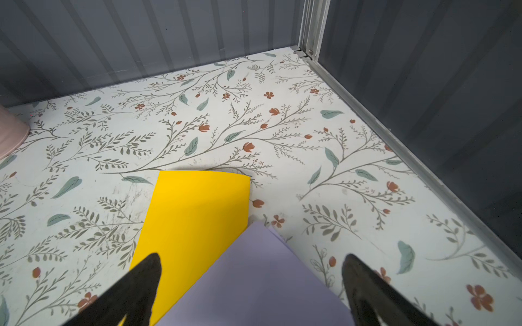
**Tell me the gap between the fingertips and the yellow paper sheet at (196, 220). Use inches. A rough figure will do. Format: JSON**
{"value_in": 4}

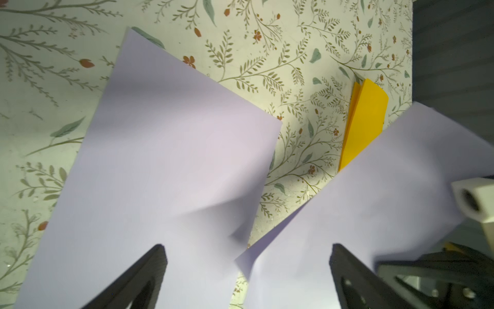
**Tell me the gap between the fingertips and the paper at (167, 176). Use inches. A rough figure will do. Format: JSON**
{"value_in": 5}

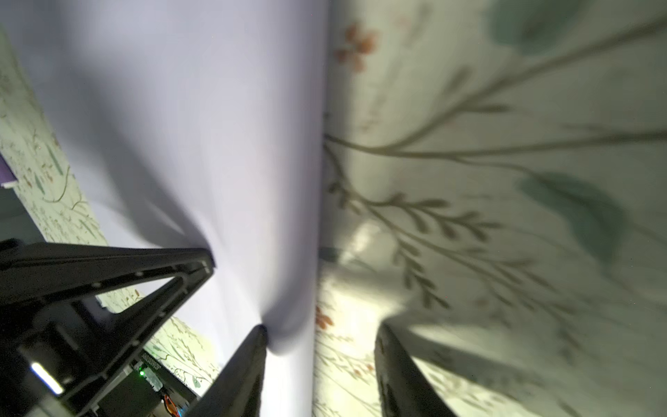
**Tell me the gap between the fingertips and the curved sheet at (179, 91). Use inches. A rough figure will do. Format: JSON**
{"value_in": 4}

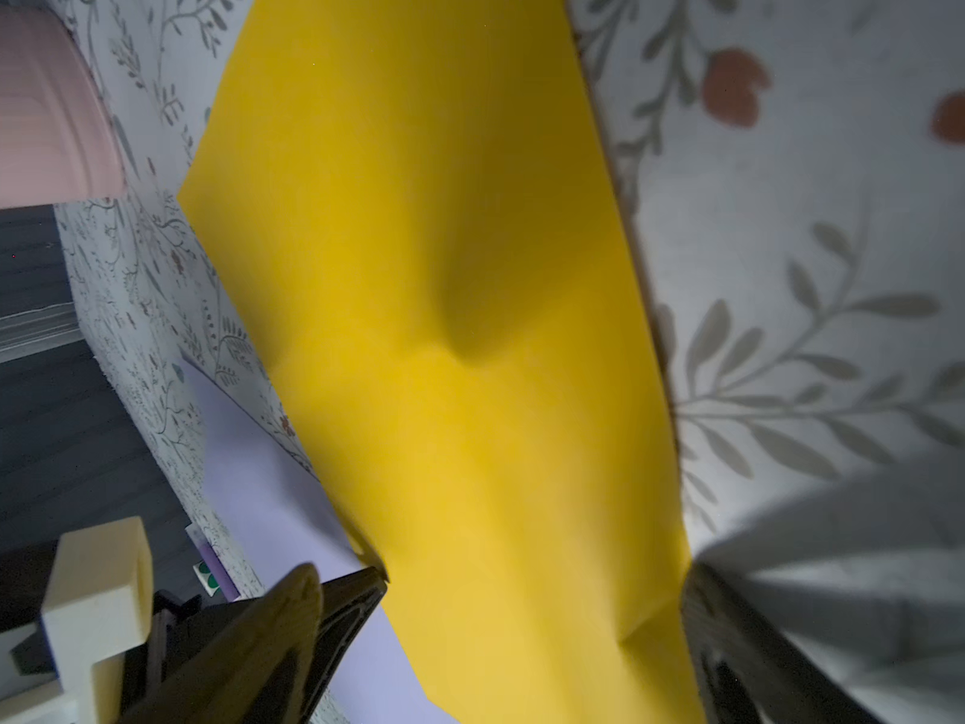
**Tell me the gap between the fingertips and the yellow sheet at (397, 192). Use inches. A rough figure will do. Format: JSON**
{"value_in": 4}

